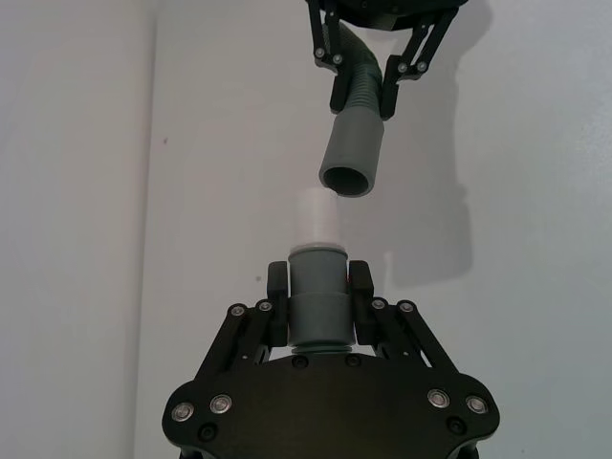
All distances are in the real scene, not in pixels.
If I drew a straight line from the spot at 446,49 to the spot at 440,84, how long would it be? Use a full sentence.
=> The straight-line distance between the spot at 446,49 and the spot at 440,84 is 27 mm.
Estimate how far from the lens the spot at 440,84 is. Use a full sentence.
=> From where the picture was taken, the spot at 440,84 is about 279 mm away.
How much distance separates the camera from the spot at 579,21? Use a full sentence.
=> The spot at 579,21 is at a depth of 227 mm.
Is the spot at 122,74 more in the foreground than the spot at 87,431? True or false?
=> False.
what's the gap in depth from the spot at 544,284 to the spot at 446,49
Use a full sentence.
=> From the viewpoint, the spot at 446,49 is farther than the spot at 544,284 by approximately 43 mm.
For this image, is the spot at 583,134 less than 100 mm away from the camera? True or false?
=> False.
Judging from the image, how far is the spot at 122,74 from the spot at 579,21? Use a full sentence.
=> The straight-line distance between the spot at 122,74 and the spot at 579,21 is 529 mm.
